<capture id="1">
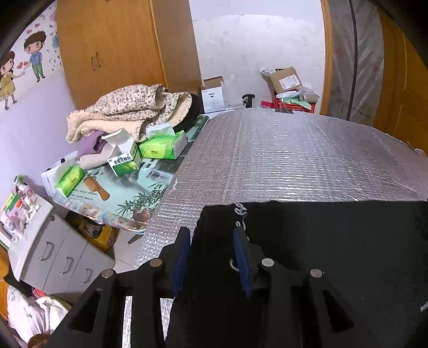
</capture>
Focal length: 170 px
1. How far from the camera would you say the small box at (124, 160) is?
43.8cm
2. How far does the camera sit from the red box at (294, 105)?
82.4cm
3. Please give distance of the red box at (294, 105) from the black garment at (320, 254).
98.9cm
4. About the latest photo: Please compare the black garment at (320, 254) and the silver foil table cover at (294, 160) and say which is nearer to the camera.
The black garment
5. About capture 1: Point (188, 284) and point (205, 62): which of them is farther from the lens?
Point (205, 62)
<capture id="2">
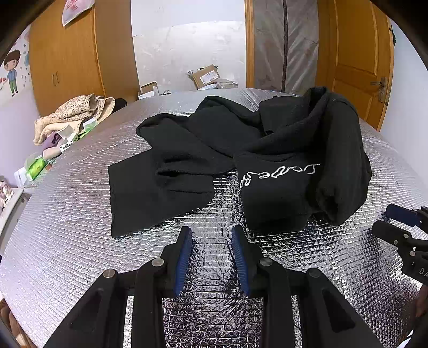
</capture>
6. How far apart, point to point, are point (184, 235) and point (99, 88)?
110.3cm
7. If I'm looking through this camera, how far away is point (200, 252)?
11.9cm
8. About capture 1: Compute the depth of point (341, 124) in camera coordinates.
30.6cm
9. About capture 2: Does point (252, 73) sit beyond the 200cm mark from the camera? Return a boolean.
False
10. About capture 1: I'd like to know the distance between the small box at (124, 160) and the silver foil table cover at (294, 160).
44.4cm
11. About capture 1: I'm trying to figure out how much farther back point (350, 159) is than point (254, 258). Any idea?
12.9cm
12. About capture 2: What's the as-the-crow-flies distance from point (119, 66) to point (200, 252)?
133.1cm
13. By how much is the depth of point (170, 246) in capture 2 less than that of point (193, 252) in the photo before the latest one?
4.2cm
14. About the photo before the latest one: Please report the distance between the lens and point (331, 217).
13.4cm
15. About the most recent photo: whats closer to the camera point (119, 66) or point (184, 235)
Point (184, 235)
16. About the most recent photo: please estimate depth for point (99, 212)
14.7cm
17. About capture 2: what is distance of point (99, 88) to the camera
69.3cm
